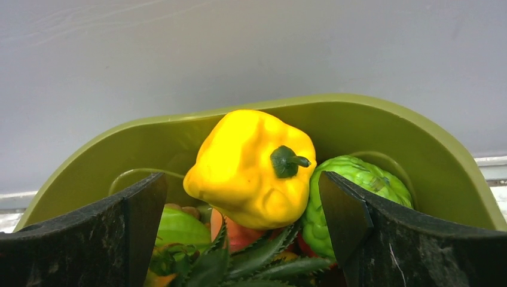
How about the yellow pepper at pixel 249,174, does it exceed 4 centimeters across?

Yep.

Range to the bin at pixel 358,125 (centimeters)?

Around 16.9 centimeters.

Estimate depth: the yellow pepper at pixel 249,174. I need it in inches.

Approximately 5.9 inches.

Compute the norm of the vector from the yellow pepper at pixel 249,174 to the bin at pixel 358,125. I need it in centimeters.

It comes to 7.9 centimeters.

